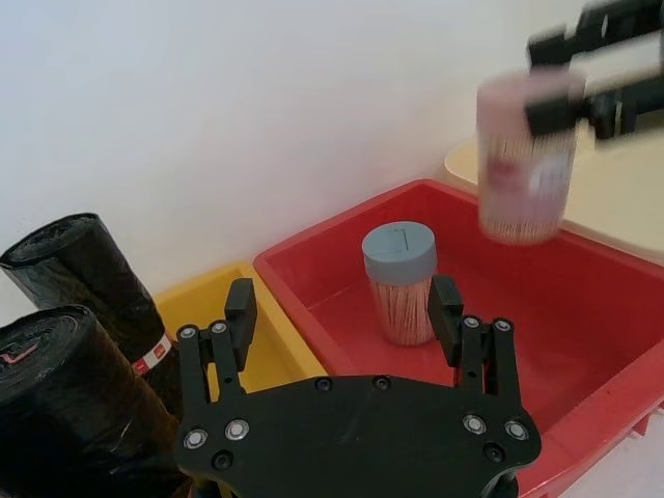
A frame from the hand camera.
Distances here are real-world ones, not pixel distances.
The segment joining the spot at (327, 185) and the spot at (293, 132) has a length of 5.6 cm.
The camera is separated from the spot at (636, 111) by 13.9 cm.
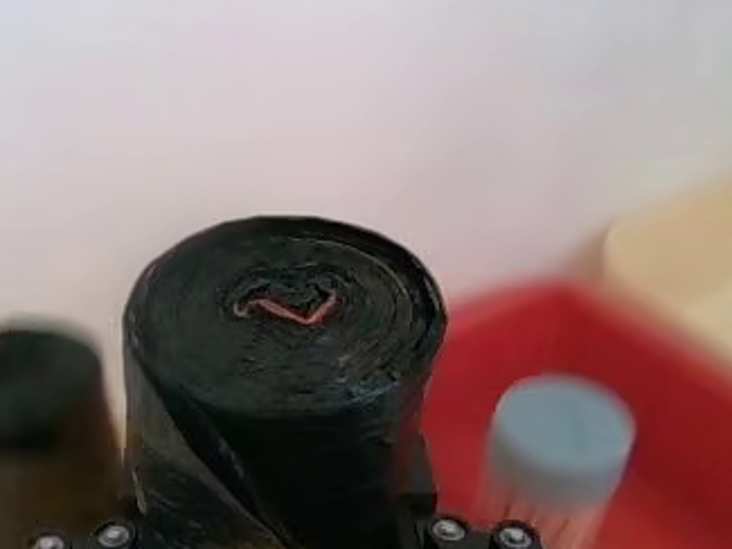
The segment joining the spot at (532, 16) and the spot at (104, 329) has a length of 21.8 cm.
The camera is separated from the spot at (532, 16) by 39.1 cm.
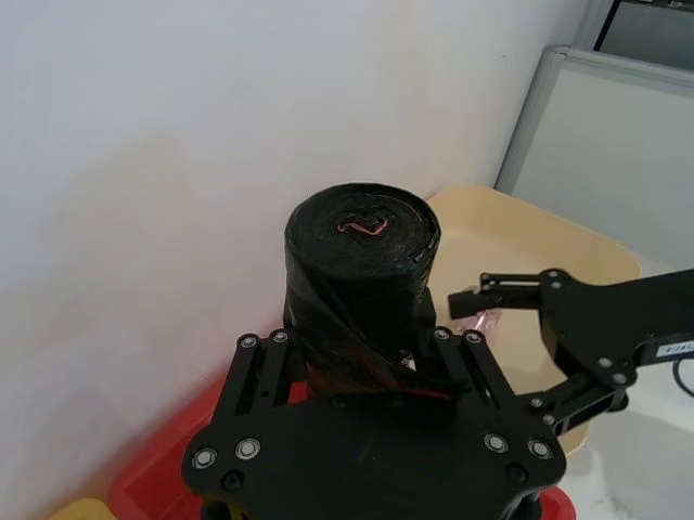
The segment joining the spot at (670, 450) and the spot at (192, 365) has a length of 44.1 cm.
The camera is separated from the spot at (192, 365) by 29.5 cm.
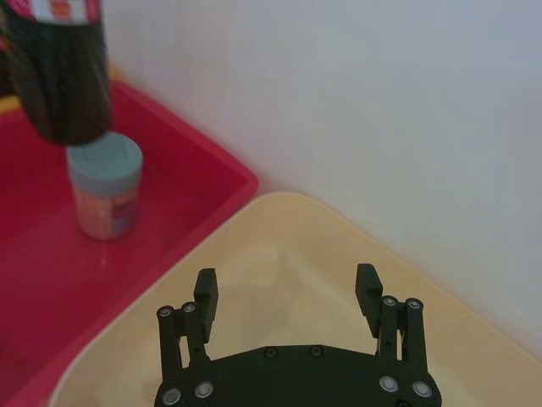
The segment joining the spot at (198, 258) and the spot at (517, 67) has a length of 21.9 cm.
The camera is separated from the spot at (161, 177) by 33.1 cm.
